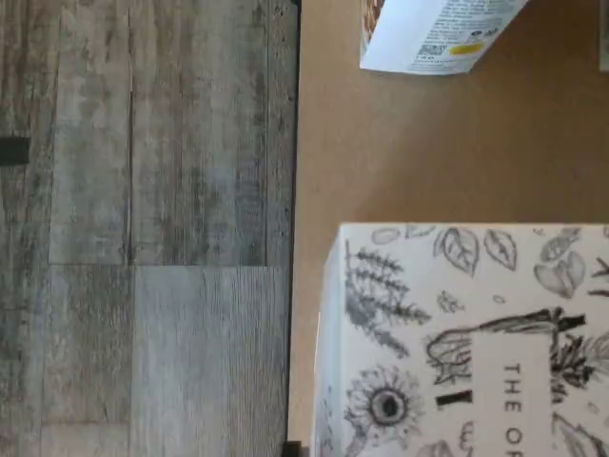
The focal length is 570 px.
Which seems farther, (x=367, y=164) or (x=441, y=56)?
(x=367, y=164)

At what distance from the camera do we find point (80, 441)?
0.352 metres

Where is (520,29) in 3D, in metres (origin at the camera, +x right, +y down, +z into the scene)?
(0.110, -0.111, 0.307)

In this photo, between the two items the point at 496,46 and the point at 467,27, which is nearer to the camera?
the point at 467,27

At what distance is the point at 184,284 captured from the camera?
363 mm

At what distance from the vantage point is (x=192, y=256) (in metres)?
0.365

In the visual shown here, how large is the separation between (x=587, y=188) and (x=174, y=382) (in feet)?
0.862

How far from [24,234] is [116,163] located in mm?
72

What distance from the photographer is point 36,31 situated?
37.2cm

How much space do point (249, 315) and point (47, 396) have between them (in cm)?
13.2

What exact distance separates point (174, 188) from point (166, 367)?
11.3 cm

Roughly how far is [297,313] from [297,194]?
2.43 inches

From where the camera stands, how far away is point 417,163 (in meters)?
0.299

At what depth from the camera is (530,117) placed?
0.995 ft

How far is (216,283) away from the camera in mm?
364

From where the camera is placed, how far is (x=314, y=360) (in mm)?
288

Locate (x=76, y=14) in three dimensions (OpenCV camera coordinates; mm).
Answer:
(-153, -145, 374)

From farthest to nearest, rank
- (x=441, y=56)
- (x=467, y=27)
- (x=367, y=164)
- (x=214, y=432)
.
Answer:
(x=214, y=432) > (x=367, y=164) > (x=441, y=56) > (x=467, y=27)

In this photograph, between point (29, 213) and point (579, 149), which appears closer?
point (579, 149)

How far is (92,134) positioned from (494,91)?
24.5 cm

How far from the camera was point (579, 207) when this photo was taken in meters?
0.301

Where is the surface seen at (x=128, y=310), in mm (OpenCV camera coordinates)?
(-115, 45, 360)

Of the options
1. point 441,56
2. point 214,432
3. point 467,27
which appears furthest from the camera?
point 214,432
